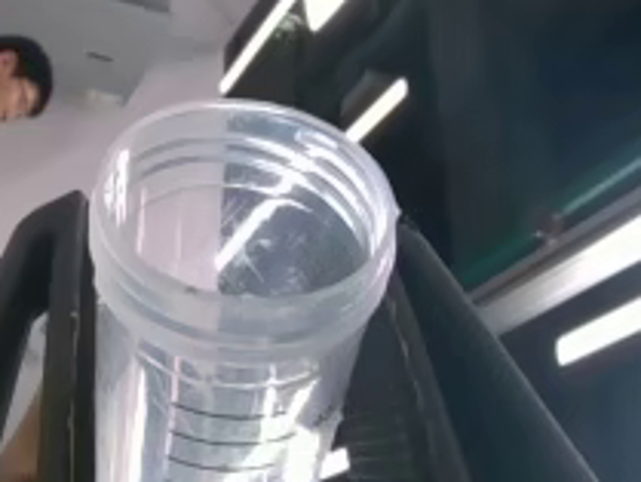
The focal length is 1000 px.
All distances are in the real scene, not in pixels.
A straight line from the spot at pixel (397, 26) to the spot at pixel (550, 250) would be 1.8 m long.
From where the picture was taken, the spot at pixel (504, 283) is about 4.1 m away.
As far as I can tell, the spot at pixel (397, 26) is 5.2 m from the camera.
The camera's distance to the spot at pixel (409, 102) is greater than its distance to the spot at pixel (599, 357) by 1.2 m.
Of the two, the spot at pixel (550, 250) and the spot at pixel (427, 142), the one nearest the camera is the spot at pixel (550, 250).
